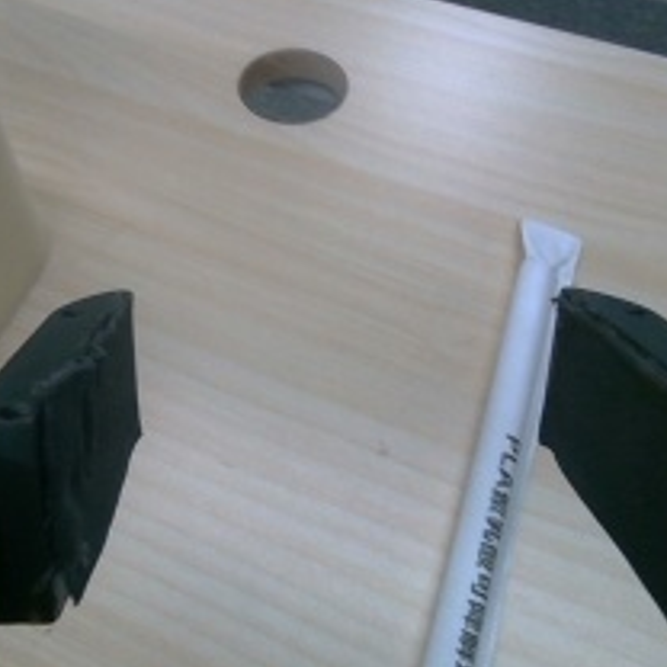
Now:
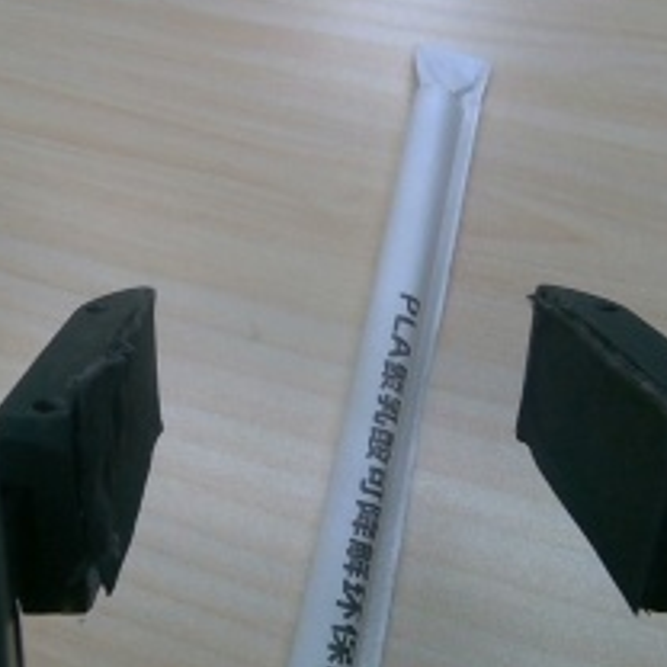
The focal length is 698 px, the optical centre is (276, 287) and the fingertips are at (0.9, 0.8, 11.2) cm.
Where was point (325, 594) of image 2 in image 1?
out of view
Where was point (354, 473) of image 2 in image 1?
[466, 577]
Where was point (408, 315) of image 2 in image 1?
[512, 453]
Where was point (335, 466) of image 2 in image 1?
[447, 568]
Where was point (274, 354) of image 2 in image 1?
[398, 469]
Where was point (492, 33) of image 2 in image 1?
[583, 213]
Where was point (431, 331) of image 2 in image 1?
[526, 465]
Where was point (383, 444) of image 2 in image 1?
[489, 556]
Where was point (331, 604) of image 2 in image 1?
out of view
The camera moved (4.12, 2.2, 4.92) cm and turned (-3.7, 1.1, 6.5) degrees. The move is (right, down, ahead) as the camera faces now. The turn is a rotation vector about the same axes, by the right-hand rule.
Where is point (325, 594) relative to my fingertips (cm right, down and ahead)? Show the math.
Match in image 1: out of view, so can't triangulate
Depth ≈ 14.7 cm
Right of the camera = (x − centre x) × depth / focal length = (325 − 276) × 14.7 / 698 = 1.0 cm
Down from the camera = (y − centre y) × depth / focal length = (594 − 287) × 14.7 / 698 = 6.5 cm
From the fingertips = (right, down, depth) − fingertips = (1.0, 6.5, 14.7) − (0.9, 0.8, 11.2) = (0.1, 5.7, 3.5) cm
Would closing now pinch that exact spot? no
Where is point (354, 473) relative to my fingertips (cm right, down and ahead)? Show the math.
Match in image 1: (466, 577)
Lens distortion: small
With the camera's turn undone = (466, 577) rotated by (3.7, -1.1, -6.5) degrees = (476, 502)
Disparity in x = 476 − 354 = 122 px
Pixels from centre = 476 − 276 = 200 px
Depth = (focal length × move right − pixels from centre × move ahead) / disparity = (698 × 4.12 − 200 × 4.92) / 122 = (2875.76 − 984) / 122 = 1891.76 / 122 = 15.5 cm
Right of the camera = (x − centre x) × depth / focal length = (354 − 276) × 15.5 / 698 = 1.7 cm
Down from the camera = (y − centre y) × depth / focal length = (473 − 287) × 15.5 / 698 = 4.1 cm
From the fingertips = (right, down, depth) − fingertips = (1.7, 4.1, 15.5) − (0.9, 0.8, 11.2) = (0.8, 3.3, 4.3) cm
Would closing now pinch that exact spot? no
